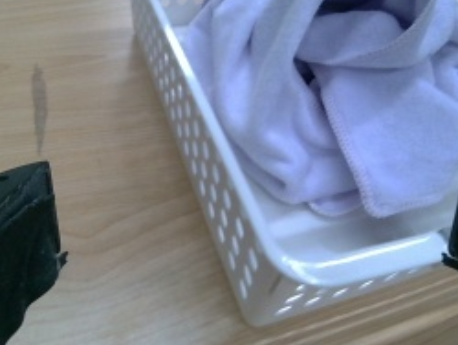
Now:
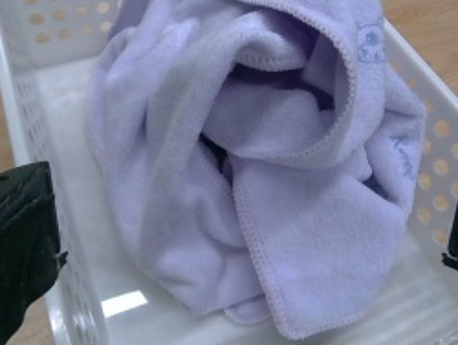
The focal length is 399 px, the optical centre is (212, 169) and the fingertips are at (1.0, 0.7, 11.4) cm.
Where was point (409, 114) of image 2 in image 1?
out of view
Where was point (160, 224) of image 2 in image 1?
[267, 109]
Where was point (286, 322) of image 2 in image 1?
[372, 196]
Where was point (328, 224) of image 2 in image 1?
[407, 118]
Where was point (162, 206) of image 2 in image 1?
[269, 94]
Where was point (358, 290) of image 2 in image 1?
[434, 172]
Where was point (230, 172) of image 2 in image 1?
[317, 87]
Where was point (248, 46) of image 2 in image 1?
out of view
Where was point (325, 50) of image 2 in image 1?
out of view
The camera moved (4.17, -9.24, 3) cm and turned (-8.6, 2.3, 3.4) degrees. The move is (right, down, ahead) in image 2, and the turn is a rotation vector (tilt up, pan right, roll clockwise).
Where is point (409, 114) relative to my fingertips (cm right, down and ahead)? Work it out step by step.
Match in image 1: out of view, so can't triangulate
Depth ≈ 20.2 cm
Right of the camera = (x − centre x) × depth ÷ focal length = (409 − 212) × 20.2 ÷ 399 = 10.0 cm
Down from the camera = (y − centre y) × depth ÷ focal length = (114 − 169) × 20.2 ÷ 399 = -2.8 cm
From the fingertips = (right, down, depth) − fingertips = (10.0, -2.8, 20.2) − (1.0, 0.7, 11.4) = (9.0, -3.5, 8.8) cm
Would closing now pinch that exact spot? no
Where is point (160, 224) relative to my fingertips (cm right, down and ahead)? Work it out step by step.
Match in image 1: (267, 109)
Lens distortion: small
Corrected for the turn = (267, 109) rotated by (8.6, -2.3, -3.4) degrees = (247, 43)
Disparity in y = 43 − 224 = -181 px
Pixels from centre = 43 − 169 = -126 px
Depth = (focal length × move down − pixels from centre × move ahead) ÷ disparity = (399 × (-9.24) − (-126) × 3) ÷ (-181) = (-3686.76 − (-378)) ÷ (-181) = -3308.76 ÷ (-181) = 18.3 cm
Right of the camera = (x − centre x) × depth ÷ focal length = (160 − 212) × 18.3 ÷ 399 = -2.4 cm
Down from the camera = (y − centre y) × depth ÷ focal length = (224 − 169) × 18.3 ÷ 399 = 2.5 cm
From the fingertips = (right, down, depth) − fingertips = (-2.4, 2.5, 18.3) − (1.0, 0.7, 11.4) = (-3.4, 1.8, 6.9) cm
Would closing now pinch that exact spot? no
